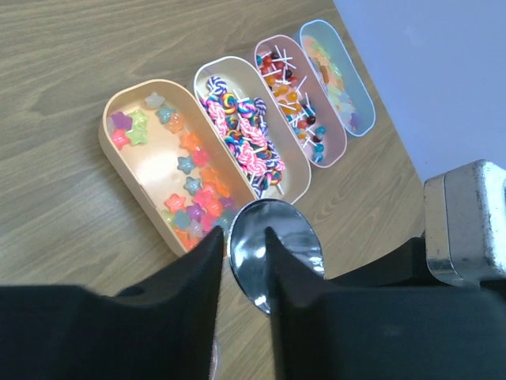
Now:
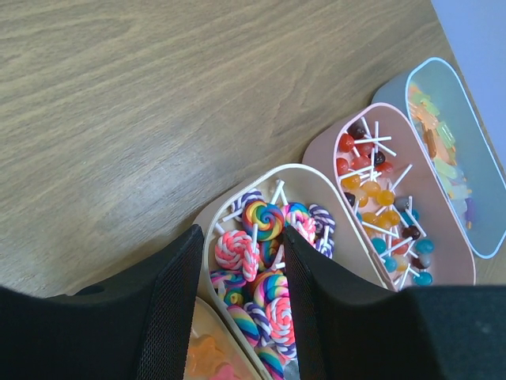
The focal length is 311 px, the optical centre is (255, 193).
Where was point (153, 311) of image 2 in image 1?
on the gripper
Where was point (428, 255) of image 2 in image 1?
[321, 134]
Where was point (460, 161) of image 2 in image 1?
[346, 89]
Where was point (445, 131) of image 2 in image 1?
[336, 70]
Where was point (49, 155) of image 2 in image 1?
[113, 34]
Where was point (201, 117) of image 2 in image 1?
[185, 33]
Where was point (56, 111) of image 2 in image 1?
[115, 15]
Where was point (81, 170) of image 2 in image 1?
[127, 45]
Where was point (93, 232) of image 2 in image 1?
[133, 73]
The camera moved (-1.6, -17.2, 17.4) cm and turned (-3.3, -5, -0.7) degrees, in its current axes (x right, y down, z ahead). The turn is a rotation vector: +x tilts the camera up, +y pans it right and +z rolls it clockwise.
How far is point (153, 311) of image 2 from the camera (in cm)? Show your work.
In image 1: it moves with the camera, so can't triangulate
Depth by eye ≈ 7.2 cm
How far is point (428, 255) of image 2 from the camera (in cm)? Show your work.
In image 1: (321, 134)
Lens distortion: small
Without the rotation = (321, 134) rotated by (3.3, 5, 0.7) degrees = (352, 115)
Shift in y = 115 − 255 = -140 px
Pixels from centre = 115 − 193 = -78 px
Depth = (focal length × move down − pixels from centre × move ahead) ÷ shift = (311 × (-17.2) − (-78) × 17.4) ÷ (-140) = (-5349.2 − (-1357.2)) ÷ (-140) = -3992 ÷ (-140) = 28.5 cm
